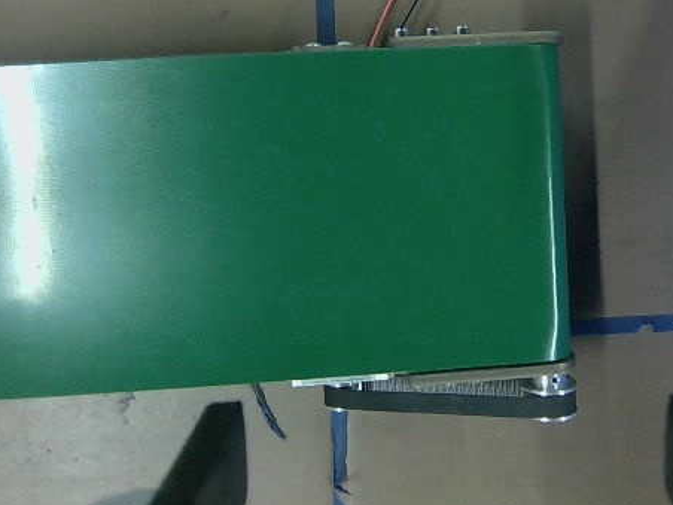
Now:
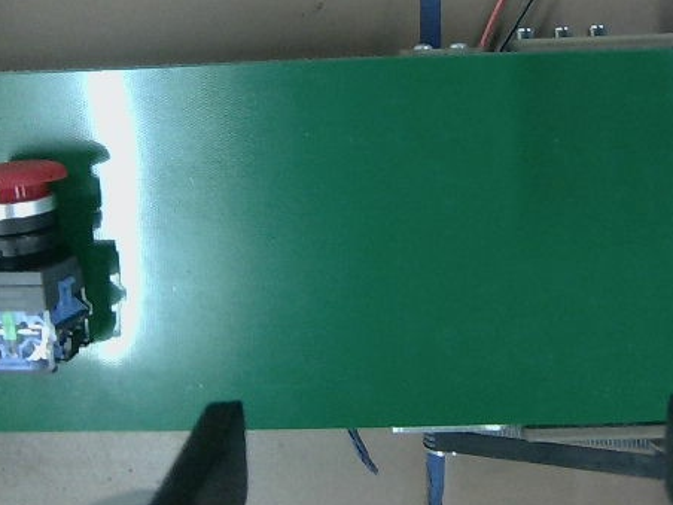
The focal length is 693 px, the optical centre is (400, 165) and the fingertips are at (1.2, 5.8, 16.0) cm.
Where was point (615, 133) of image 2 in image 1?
[479, 117]
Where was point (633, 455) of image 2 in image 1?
[505, 397]
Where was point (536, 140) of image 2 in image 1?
[411, 124]
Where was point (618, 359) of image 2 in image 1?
[488, 315]
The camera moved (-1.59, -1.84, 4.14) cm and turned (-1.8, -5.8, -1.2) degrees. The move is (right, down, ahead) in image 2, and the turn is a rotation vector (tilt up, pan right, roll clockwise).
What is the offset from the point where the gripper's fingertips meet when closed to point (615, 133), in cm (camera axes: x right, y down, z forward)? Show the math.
Match in image 1: (479, 117)
Lens distortion: small
Corrected for the turn = (479, 117) rotated by (1.8, 5.8, 1.2) degrees = (553, 96)
Parallax in x = 553 - 615 = -62 px
Pixels from centre = 553 - 400 = 153 px
Depth = (focal length * move right - pixels from centre * move ahead) / parallax = (693 * (-1.59) - 153 * 4.14) / (-62) = (-1101.87 - 633.42) / (-62) = -1735.29 / (-62) = 28.0 cm
Right of the camera = (x - centre x) * depth / focal length = (615 - 400) * 28.0 / 693 = 8.7 cm
Down from the camera = (y - centre y) * depth / focal length = (133 - 165) * 28.0 / 693 = -1.3 cm
Offset = (right, down, depth) - fingertips = (8.7, -1.3, 28.0) - (1.2, 5.8, 16.0) = (7.5, -7.1, 12.0) cm
Would the fingertips close on that exact spot? no
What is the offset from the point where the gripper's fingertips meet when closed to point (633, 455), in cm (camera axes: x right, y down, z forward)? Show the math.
Match in image 1: (505, 397)
Lens distortion: small
Corrected for the turn = (505, 397) rotated by (1.8, 5.8, 1.2) degrees = (572, 380)
Parallax in y = 380 - 455 = -75 px
Pixels from centre = 380 - 165 = 215 px
Depth = (focal length * move down - pixels from centre * move ahead) / parallax = (693 * (-1.84) - 215 * 4.14) / (-75) = (-1275.12 - 890.1) / (-75) = -2165.22 / (-75) = 28.9 cm
Right of the camera = (x - centre x) * depth / focal length = (633 - 400) * 28.9 / 693 = 9.7 cm
Down from the camera = (y - centre y) * depth / focal length = (455 - 165) * 28.9 / 693 = 12.1 cm
Offset = (right, down, depth) - fingertips = (9.7, 12.1, 28.9) - (1.2, 5.8, 16.0) = (8.5, 6.3, 12.9) cm
Would the fingertips close on that exact spot? no
